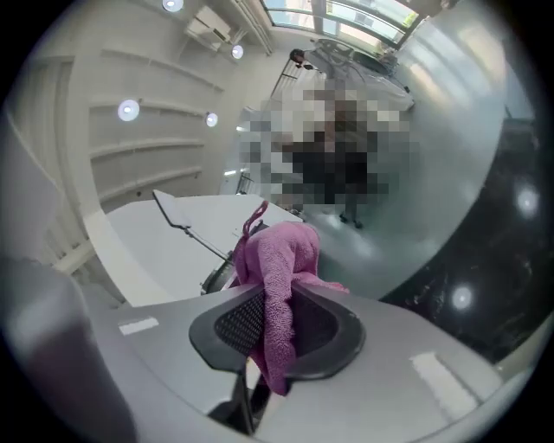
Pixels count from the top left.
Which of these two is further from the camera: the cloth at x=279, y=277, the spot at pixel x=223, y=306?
the cloth at x=279, y=277

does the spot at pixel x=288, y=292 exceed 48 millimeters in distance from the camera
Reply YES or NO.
YES

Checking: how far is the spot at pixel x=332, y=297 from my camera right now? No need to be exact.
7 centimeters

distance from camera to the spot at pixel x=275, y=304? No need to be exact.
9 centimeters

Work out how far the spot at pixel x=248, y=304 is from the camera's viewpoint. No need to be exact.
7 centimeters

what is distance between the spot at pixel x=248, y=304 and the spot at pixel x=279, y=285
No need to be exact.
3 centimeters

